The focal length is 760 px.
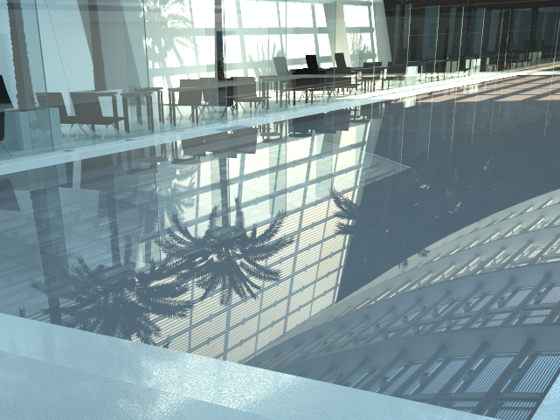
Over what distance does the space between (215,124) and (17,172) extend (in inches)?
270

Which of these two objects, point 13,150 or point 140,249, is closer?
point 140,249

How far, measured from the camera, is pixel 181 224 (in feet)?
25.9

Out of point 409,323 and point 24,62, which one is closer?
point 409,323

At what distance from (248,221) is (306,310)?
2939 millimetres

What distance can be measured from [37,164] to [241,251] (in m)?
6.86

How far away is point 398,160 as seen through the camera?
12.0 meters

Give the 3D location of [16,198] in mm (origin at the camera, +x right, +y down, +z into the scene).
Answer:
(-3287, -160, 9592)

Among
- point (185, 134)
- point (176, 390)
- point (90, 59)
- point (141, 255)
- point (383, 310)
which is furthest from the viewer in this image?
point (185, 134)

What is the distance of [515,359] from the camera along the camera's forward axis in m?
4.26

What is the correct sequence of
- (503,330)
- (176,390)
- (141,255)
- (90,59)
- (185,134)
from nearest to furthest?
(176,390) → (503,330) → (141,255) → (90,59) → (185,134)

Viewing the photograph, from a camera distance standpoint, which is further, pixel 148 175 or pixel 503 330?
pixel 148 175

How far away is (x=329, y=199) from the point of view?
9.07m

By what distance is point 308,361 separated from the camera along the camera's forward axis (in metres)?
4.25

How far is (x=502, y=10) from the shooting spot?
37.6 metres

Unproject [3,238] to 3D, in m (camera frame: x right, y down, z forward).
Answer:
(-2.69, 0.26, 7.42)

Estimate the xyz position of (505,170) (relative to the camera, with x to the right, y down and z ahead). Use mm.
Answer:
(2974, -468, 10799)

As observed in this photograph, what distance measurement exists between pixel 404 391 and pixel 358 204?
4975mm

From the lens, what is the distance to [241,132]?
16641 mm

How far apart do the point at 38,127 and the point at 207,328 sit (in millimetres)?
9742

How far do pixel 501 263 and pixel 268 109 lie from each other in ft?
47.8

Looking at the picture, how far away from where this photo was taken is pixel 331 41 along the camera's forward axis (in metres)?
23.1

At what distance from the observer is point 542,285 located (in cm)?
563
